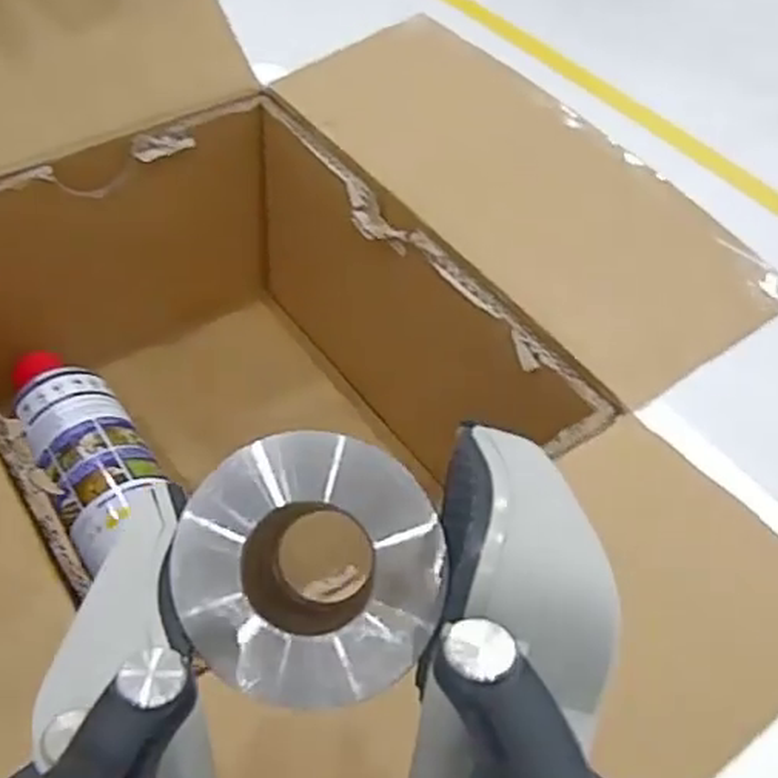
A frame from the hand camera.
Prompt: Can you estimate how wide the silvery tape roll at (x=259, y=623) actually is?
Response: 4 cm

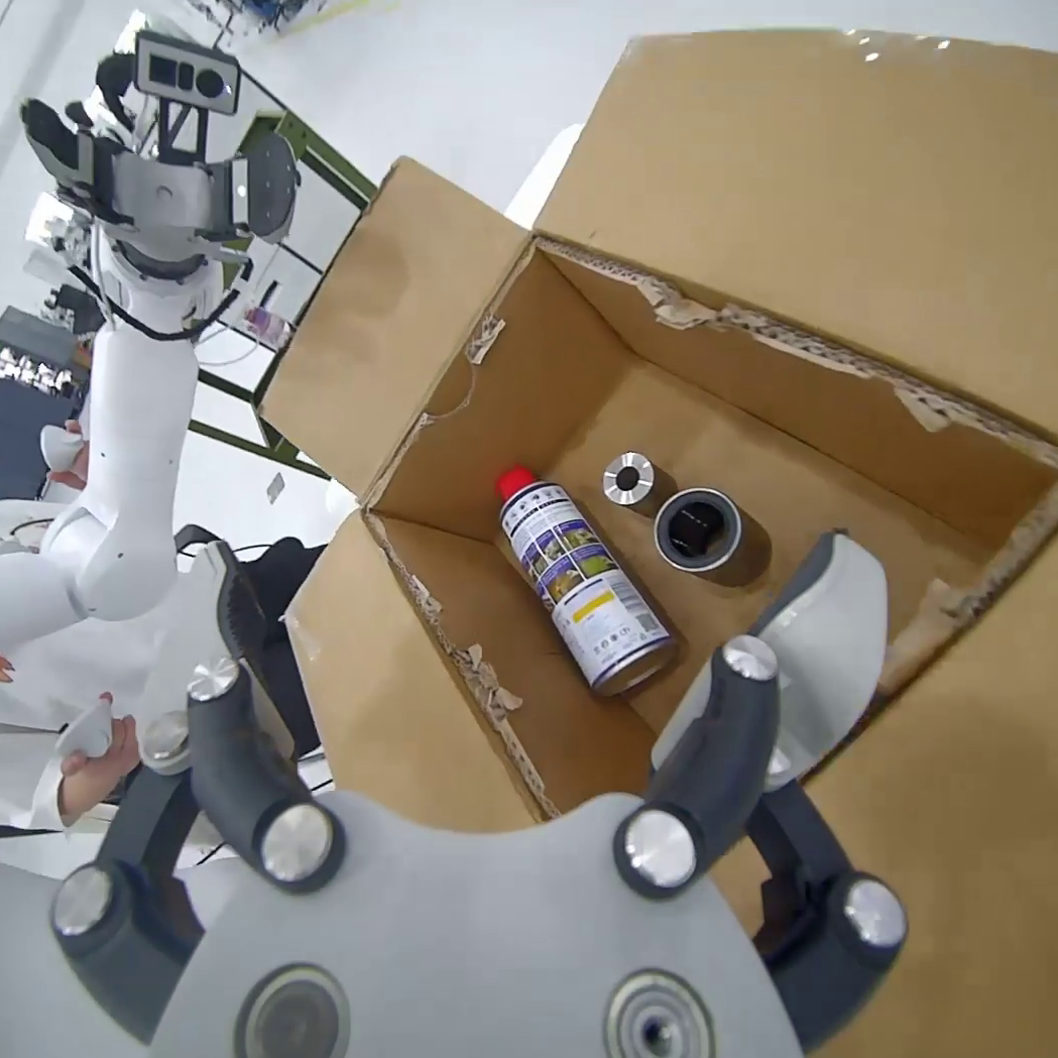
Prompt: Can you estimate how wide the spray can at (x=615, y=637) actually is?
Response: 6 cm

